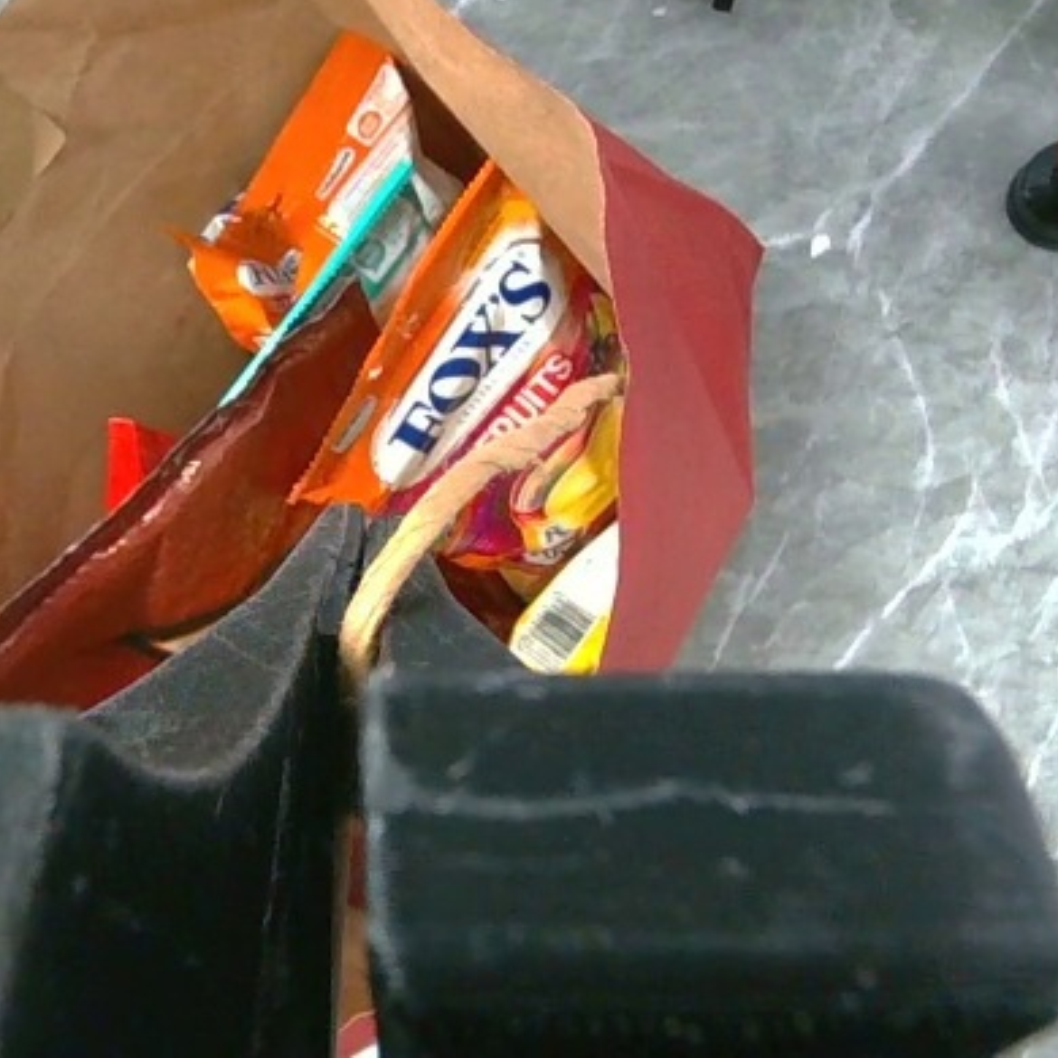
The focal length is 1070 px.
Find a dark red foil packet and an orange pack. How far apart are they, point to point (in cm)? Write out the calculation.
Dark red foil packet: pixel (207, 527), depth ≈ 33.2 cm
Orange pack: pixel (345, 136), depth ≈ 38.9 cm
Offset across the image ≈ 14.1 cm
Depth offset = 38.9 − 33.2 = 5.7 cm
Total distance = √(offset across the image² + depth offset²) = √(14.1² + 5.7²) = 15.2 cm
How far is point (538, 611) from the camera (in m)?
0.374
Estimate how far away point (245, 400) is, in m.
0.332
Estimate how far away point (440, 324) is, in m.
0.359
